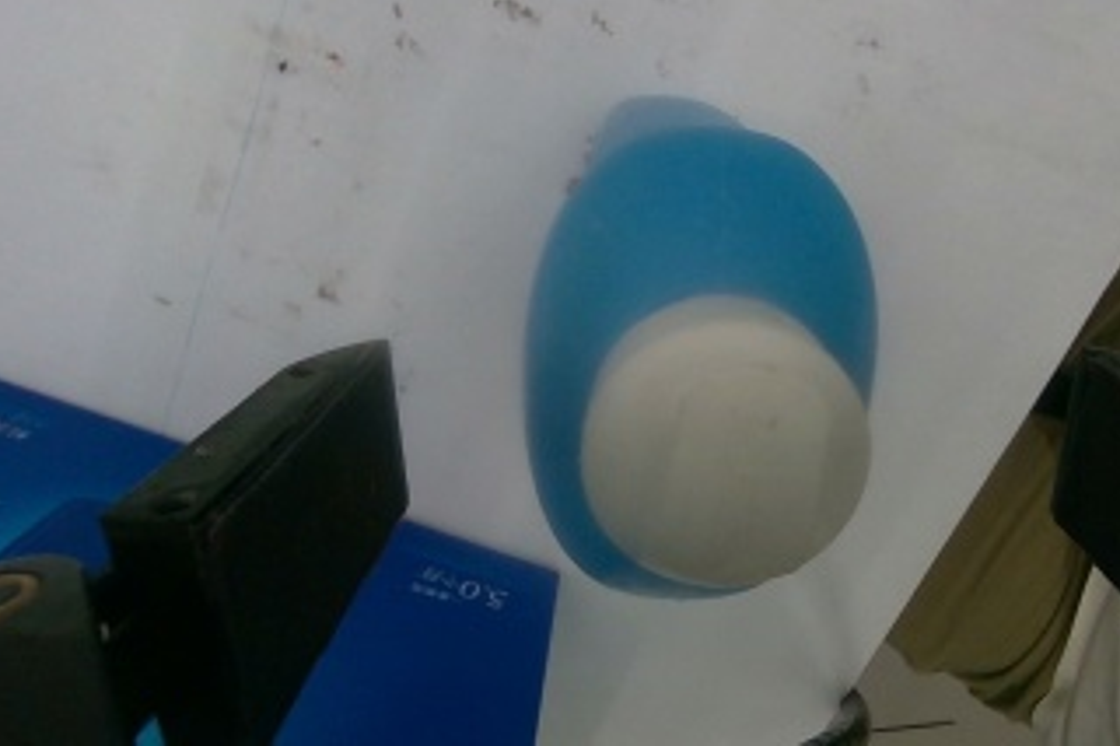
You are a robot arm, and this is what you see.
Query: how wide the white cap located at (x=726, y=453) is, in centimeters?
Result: 3.1 cm
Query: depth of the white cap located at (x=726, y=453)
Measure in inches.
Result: The depth is 3.0 in.
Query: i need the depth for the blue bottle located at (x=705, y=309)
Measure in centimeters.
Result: The depth is 8.6 cm.
